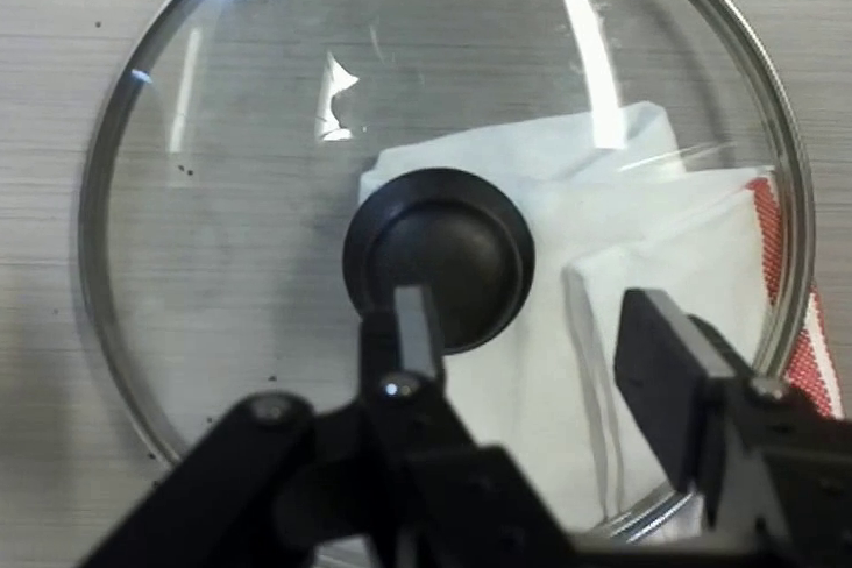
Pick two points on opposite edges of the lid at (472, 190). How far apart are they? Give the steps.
True size ≈ 25.1 cm
Endpoints: (98, 129), (811, 247)
Size in pixels = sqrt((811 - 98)^2 + (247 - 129)^2) = 723 px
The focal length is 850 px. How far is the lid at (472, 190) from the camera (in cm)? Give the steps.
Depth = focal length * true size / size in pixels = 850 * 25.1 / 723 = 29.5 cm
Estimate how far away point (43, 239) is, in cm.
31.3
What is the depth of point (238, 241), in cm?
31.4
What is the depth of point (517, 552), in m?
0.088
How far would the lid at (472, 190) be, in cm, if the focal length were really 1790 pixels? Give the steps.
Depth = focal length * true size / size in pixels = 1790 * 25.1 / 723 = 62.1 cm
